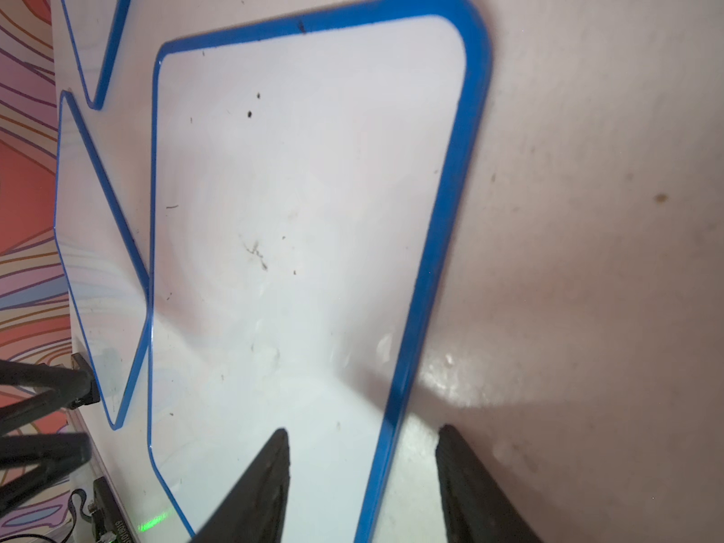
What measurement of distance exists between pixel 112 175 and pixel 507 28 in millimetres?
334

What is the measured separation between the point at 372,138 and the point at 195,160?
128 mm

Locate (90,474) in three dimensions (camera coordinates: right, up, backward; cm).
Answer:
(-37.0, -25.9, -42.2)

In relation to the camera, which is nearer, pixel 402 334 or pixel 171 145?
pixel 402 334

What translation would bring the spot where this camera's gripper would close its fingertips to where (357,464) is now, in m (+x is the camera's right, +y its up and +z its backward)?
(-0.004, -0.025, -0.033)

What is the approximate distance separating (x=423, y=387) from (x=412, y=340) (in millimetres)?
16

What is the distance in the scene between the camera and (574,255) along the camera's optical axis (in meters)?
0.07

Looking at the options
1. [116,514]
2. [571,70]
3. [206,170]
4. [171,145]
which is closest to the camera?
[571,70]

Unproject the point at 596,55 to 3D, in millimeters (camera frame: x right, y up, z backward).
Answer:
(53, 46, -68)

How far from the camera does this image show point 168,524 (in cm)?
27.1

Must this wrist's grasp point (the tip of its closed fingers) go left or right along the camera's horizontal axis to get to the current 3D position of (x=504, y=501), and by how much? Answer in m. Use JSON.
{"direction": "right", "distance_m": 0.029}

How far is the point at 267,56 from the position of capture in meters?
0.13

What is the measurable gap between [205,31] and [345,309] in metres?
0.16

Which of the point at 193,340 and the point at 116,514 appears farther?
the point at 116,514

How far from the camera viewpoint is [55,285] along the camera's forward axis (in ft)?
1.59

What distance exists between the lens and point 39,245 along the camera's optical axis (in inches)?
18.09

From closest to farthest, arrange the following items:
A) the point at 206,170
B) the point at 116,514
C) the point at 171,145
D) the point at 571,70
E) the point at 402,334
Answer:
the point at 571,70, the point at 402,334, the point at 206,170, the point at 171,145, the point at 116,514

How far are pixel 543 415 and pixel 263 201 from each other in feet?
0.44

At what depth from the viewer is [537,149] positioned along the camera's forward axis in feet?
0.25

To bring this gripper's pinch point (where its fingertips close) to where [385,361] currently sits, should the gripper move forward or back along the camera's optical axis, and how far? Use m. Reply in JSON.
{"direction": "forward", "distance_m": 0.019}

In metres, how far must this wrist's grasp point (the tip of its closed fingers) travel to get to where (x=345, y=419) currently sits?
0.04

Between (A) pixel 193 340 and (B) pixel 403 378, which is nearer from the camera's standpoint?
(B) pixel 403 378

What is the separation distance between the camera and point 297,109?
125 millimetres

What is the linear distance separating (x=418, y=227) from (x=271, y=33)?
10.5 cm

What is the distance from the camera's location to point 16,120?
1.348 feet

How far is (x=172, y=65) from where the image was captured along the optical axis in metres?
0.19

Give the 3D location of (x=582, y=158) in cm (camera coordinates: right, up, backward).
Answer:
(5.3, 2.5, -7.1)
